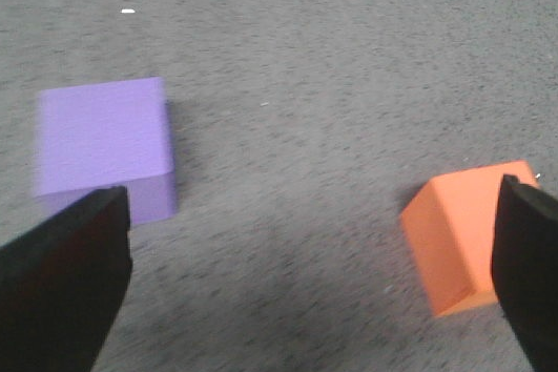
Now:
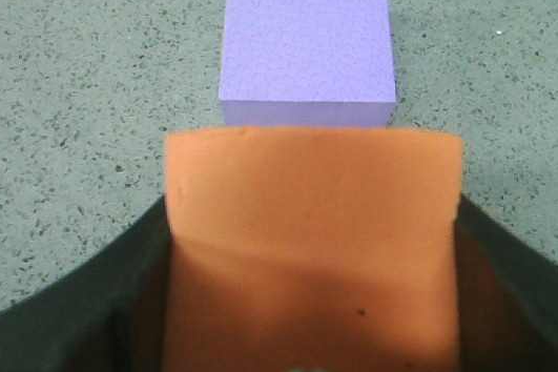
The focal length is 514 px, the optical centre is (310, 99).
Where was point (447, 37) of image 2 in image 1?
[226, 113]
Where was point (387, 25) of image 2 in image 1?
[159, 121]
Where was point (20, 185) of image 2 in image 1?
out of view
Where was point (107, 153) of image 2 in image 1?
out of view
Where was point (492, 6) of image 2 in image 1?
[258, 86]
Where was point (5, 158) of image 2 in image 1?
out of view
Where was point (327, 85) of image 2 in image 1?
[118, 169]
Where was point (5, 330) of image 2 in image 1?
on the gripper
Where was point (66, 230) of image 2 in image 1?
out of view
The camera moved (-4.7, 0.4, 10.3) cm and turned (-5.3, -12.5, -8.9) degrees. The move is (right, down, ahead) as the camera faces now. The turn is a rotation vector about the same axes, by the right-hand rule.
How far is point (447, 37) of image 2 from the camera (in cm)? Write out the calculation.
In image 1: (226, 113)
Lens distortion: small
Without the rotation = (226, 113) rotated by (5.3, 12.5, 8.9) degrees = (341, 61)
Disparity in x = 341 − 447 = -106 px
Pixels from centre = 341 − 310 = 31 px
Depth = (focal length × move right − pixels from centre × move ahead) ÷ disparity = (514 × (-4.7) − 31 × 10.3) ÷ (-106) = (-2415.8 − 319.3) ÷ (-106) = -2735.1 ÷ (-106) = 25.8 cm
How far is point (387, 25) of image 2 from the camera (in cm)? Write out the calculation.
In image 1: (159, 121)
Lens distortion: small
Without the rotation = (159, 121) rotated by (5.3, 12.5, 8.9) degrees = (277, 59)
Disparity in x = 277 − 387 = -110 px
Pixels from centre = 277 − 310 = -33 px
Depth = (focal length × move right − pixels from centre × move ahead) ÷ disparity = (514 × (-4.7) − (-33) × 10.3) ÷ (-110) = (-2415.8 − (-339.9)) ÷ (-110) = -2075.9 ÷ (-110) = 18.9 cm
